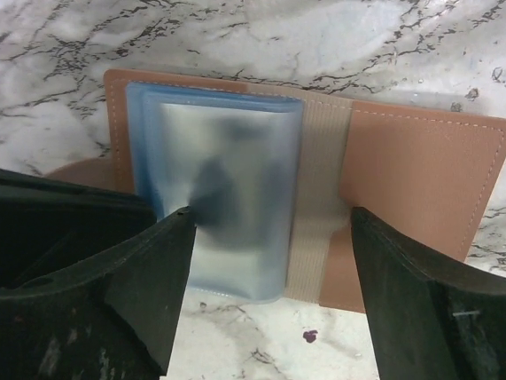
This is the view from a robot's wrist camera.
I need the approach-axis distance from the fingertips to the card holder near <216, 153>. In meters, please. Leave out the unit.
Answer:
0.014
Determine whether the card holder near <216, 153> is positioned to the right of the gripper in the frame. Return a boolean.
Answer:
false
